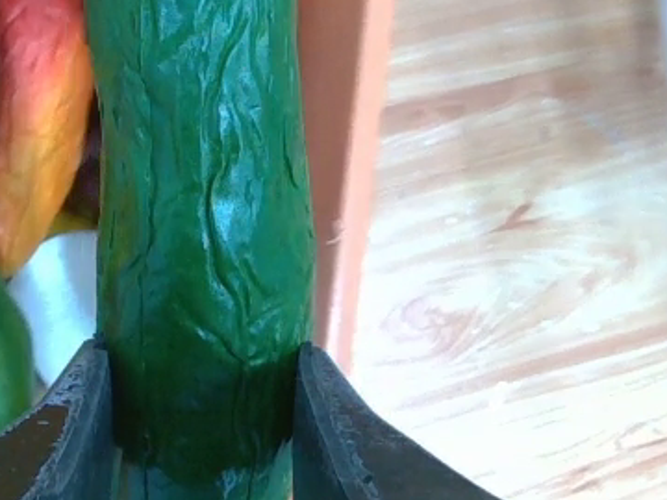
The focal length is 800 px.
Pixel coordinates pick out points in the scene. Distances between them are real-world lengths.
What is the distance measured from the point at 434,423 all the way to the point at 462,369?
3.0cm

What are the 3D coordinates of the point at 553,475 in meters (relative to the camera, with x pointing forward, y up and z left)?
(0.429, -0.116, -0.110)

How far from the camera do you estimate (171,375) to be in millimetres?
126

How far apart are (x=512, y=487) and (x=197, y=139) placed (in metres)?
0.351

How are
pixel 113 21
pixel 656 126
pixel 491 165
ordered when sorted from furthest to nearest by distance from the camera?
pixel 656 126 > pixel 491 165 > pixel 113 21

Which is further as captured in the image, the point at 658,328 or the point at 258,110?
the point at 658,328

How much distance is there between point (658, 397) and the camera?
1.482 feet

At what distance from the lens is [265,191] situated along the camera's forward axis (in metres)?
0.123

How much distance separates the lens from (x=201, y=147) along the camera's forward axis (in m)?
0.117

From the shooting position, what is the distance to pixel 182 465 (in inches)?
5.18

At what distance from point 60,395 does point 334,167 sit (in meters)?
0.125

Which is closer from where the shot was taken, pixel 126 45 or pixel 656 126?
pixel 126 45

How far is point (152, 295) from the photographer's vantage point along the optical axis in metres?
0.124

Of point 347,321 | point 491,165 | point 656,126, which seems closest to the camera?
point 347,321

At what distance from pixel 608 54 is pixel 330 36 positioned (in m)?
0.261

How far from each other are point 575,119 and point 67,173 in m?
0.283

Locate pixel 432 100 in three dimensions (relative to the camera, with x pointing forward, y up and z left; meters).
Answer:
(0.412, 0.074, -0.047)

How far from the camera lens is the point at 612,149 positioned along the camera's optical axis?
446 millimetres

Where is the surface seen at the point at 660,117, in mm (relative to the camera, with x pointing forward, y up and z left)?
(457, 71, -172)

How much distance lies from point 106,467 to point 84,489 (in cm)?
2.1

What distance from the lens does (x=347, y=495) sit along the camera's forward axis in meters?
0.085

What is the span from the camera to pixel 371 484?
86mm

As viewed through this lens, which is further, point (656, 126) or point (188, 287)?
point (656, 126)
